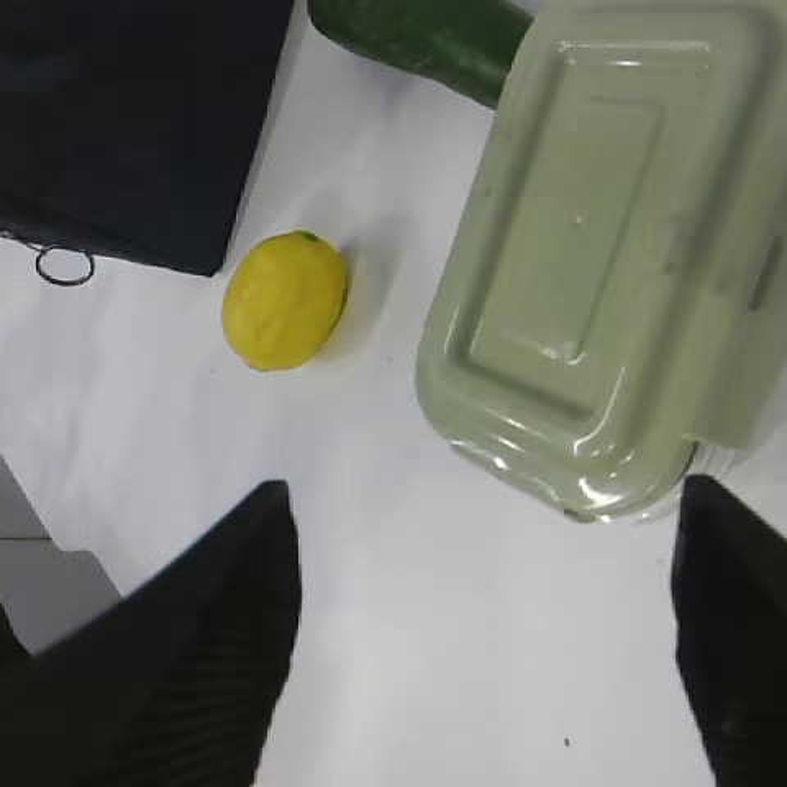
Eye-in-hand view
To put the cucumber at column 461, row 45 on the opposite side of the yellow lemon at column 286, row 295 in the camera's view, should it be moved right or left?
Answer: Left.
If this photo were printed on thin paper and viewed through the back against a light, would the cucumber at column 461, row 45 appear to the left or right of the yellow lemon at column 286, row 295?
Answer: Left.
